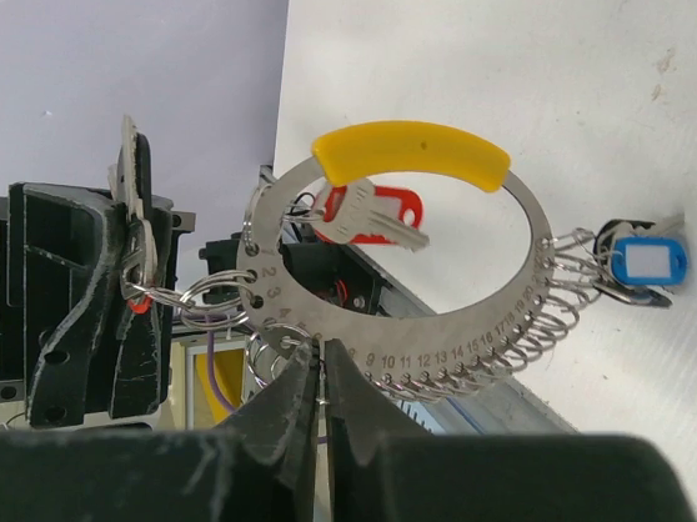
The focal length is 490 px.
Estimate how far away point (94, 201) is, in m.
0.163
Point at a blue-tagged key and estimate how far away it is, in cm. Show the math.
Location: (642, 260)
Endpoints: (648, 284), (649, 237)
Span in pixels = √((649 - 648)² + (284 - 237)²) = 47 px
Physical span ≈ 2.2 cm
Distance = focal length × physical span / span in pixels = 490 × 2.2 / 47 = 22.9 cm
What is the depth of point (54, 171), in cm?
68.3
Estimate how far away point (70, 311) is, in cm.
17.7
